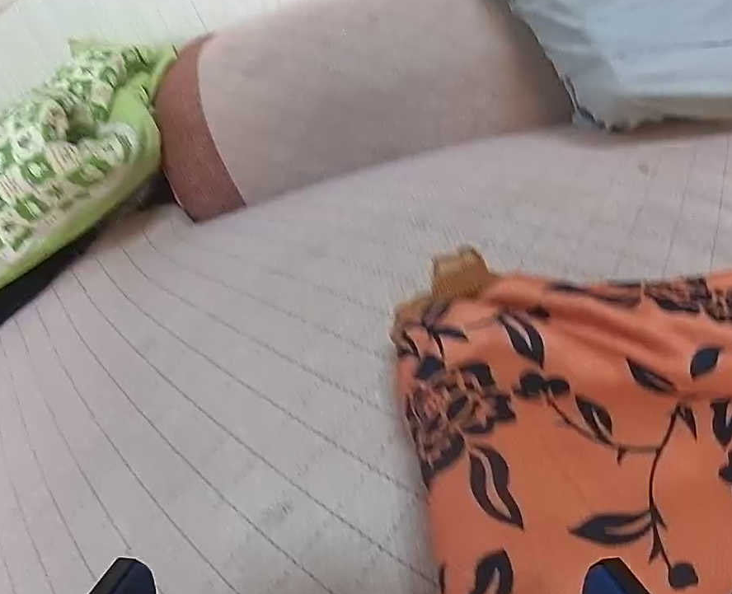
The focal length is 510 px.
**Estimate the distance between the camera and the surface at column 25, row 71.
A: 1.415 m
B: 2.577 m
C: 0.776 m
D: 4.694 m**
C

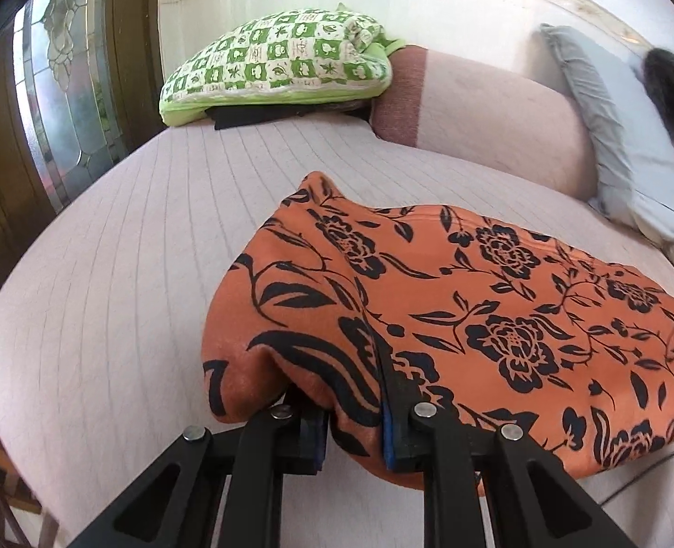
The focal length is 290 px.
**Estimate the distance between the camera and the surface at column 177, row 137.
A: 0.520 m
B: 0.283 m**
A

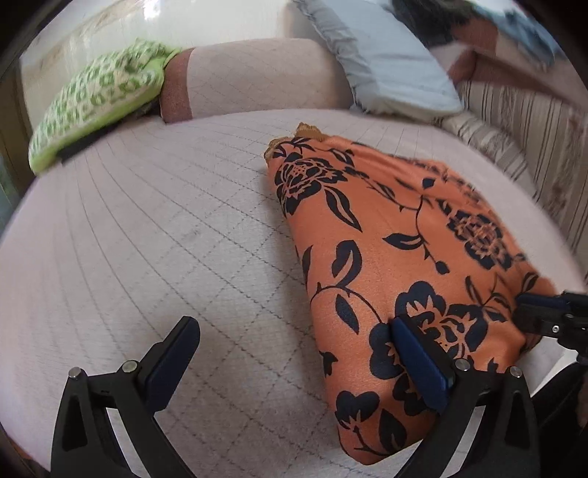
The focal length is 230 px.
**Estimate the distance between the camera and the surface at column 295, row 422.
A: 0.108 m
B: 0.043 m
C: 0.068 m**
A

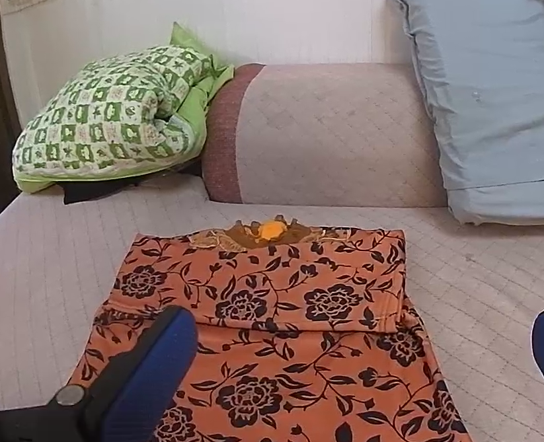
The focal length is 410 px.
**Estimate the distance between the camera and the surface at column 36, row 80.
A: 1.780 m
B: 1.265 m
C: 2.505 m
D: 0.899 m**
B

